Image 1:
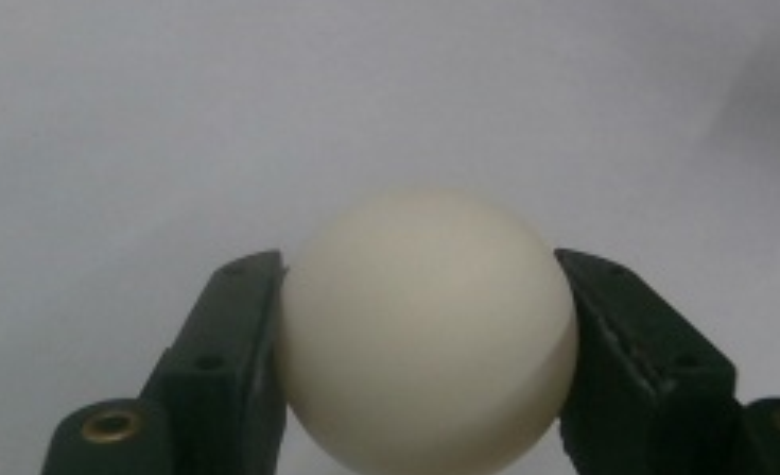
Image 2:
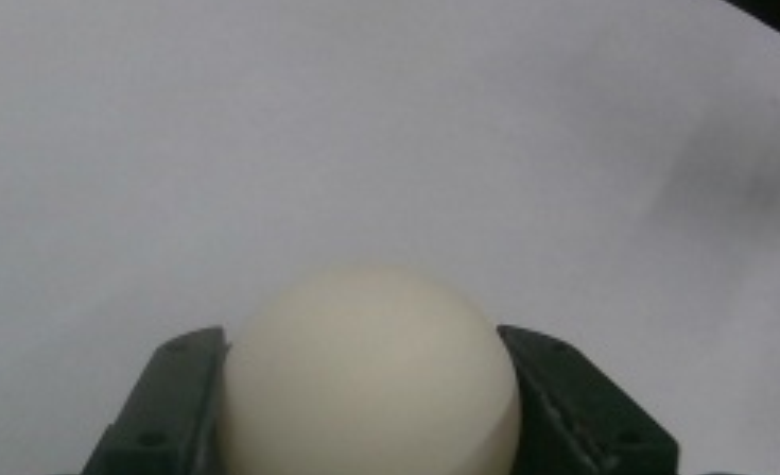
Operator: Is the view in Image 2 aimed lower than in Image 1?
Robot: no
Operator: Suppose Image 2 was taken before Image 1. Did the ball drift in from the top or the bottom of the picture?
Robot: the bottom
